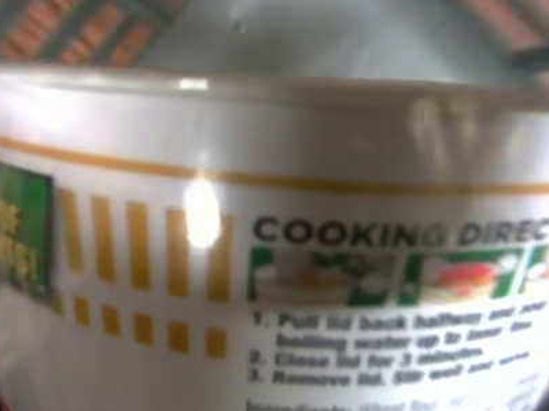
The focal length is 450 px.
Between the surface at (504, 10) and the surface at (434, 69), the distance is 0.034 meters.
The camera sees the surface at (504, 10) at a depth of 0.138 meters.
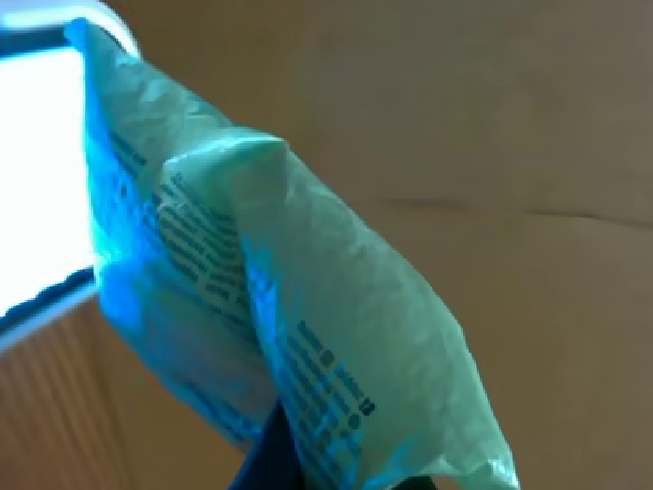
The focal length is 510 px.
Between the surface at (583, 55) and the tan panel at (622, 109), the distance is 0.027 meters.
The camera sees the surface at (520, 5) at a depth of 0.185 meters.
